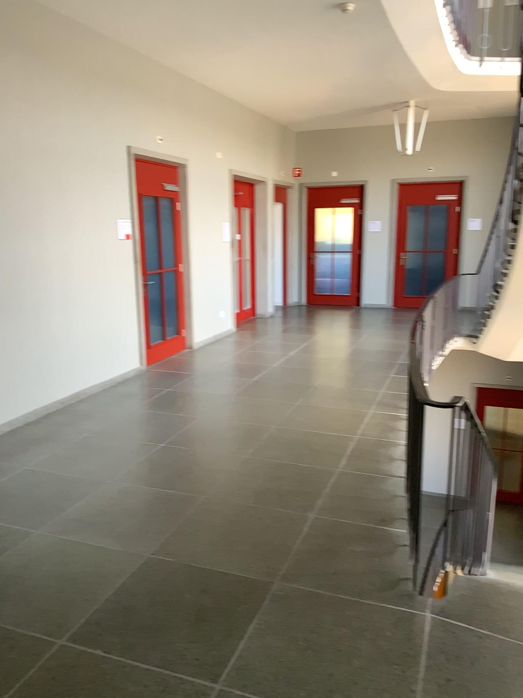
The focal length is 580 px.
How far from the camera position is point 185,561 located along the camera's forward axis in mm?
2867

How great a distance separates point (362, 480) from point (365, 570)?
1033 mm

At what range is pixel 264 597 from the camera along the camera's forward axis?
2590 millimetres

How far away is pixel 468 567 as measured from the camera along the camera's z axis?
3311 millimetres

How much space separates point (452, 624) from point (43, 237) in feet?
13.9

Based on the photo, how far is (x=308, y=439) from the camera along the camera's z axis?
14.7ft

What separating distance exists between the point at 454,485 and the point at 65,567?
6.68 ft

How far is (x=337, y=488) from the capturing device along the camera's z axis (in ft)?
12.0

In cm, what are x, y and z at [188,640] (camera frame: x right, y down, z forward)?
(-29, 119, 231)

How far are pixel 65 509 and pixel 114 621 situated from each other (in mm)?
1120

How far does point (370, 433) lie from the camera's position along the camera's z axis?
4.61m

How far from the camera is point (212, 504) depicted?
3.46m

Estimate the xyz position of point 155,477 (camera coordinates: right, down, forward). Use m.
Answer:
(-0.69, 0.90, 3.83)

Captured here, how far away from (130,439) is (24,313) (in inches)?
56.4

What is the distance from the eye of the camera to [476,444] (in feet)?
9.73

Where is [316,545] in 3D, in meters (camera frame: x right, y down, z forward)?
(0.29, 1.06, 3.01)

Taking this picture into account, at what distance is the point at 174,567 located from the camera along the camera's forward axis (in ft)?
9.25

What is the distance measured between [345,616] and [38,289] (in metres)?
3.74
